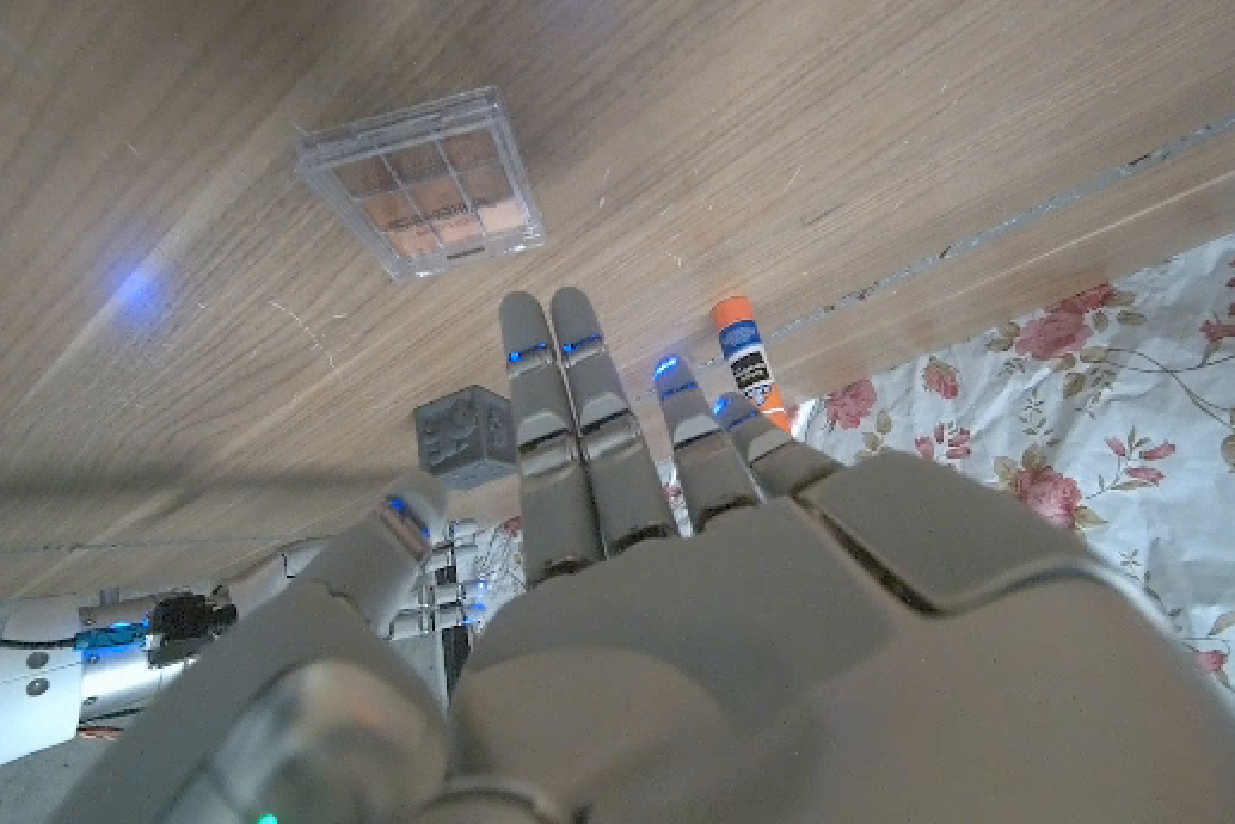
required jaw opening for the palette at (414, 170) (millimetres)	68
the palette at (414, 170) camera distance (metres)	0.192
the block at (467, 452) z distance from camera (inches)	14.9
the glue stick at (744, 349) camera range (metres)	0.352
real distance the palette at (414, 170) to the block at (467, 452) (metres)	0.220
